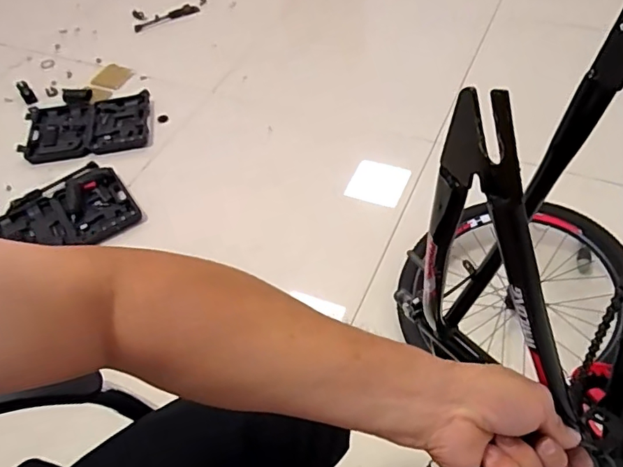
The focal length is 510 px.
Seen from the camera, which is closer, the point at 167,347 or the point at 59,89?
the point at 167,347

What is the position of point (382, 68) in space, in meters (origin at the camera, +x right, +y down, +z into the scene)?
(0.337, -0.748, 2.463)

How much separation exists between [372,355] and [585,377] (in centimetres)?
28.8

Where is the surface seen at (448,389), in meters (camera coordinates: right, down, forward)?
(0.094, 0.107, 0.334)

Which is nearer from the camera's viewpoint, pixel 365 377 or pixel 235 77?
pixel 365 377

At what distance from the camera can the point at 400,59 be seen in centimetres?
245.3

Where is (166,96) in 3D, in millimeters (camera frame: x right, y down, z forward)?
(-479, -447, 1821)

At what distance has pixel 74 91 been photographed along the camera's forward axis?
1822mm

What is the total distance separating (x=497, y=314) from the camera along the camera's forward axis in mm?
1128

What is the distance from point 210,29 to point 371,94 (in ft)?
2.465

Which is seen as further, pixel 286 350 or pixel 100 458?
pixel 100 458

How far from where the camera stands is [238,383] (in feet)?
1.074

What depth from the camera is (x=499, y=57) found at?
93.62 inches

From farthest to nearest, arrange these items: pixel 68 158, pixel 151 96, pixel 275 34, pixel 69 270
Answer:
pixel 275 34 > pixel 151 96 > pixel 68 158 > pixel 69 270

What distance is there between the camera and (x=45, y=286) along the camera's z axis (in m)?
0.282

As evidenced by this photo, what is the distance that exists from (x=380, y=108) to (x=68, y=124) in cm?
133.6

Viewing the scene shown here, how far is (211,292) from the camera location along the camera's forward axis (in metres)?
0.324

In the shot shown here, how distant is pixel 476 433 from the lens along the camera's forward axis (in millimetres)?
329

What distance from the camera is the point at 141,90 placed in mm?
1814

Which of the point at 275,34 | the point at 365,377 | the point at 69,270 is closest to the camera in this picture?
the point at 69,270

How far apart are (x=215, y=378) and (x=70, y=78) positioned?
1820mm

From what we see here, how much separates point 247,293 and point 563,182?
148.2 centimetres

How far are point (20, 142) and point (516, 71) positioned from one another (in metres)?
2.029
